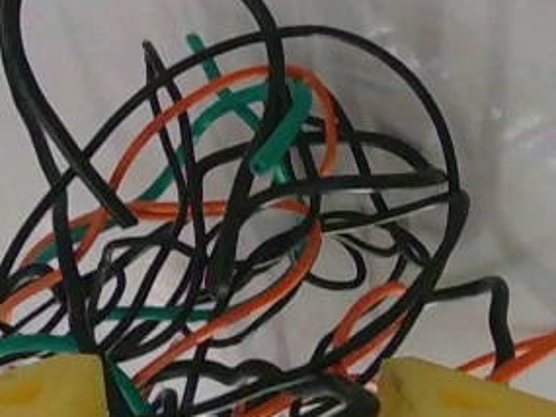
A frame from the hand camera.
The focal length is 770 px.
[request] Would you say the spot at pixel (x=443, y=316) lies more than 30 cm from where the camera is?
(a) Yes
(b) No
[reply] b
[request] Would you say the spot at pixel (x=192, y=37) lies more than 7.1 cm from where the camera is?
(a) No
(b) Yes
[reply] b
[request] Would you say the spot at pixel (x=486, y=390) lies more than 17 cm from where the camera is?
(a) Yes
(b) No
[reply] b
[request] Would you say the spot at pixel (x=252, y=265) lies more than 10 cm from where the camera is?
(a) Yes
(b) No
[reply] a
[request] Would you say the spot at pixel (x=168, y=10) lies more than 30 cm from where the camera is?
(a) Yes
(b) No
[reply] b
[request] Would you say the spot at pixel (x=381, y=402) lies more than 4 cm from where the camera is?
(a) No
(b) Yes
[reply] b
